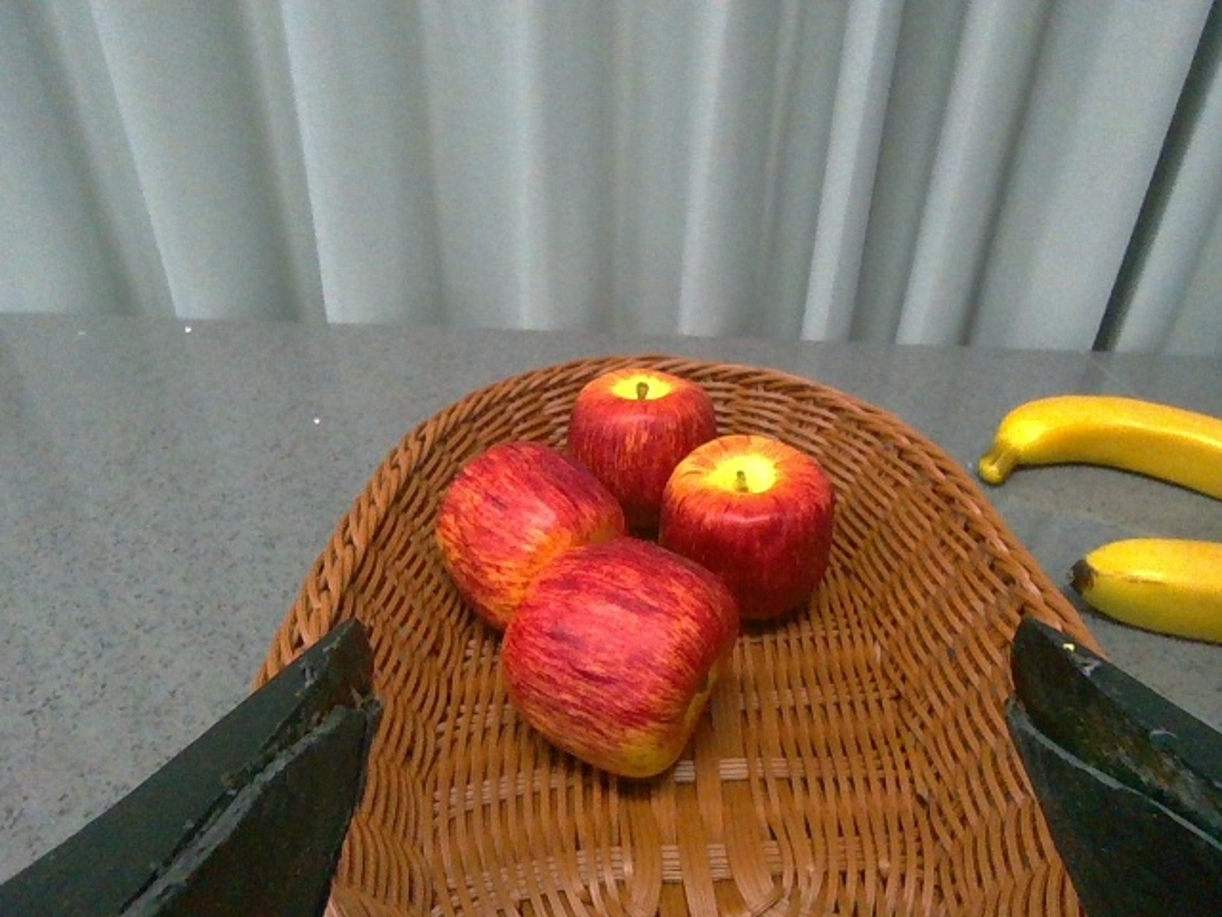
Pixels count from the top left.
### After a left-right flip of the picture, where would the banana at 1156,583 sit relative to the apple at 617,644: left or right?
left

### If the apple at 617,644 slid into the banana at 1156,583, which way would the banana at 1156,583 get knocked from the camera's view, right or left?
right

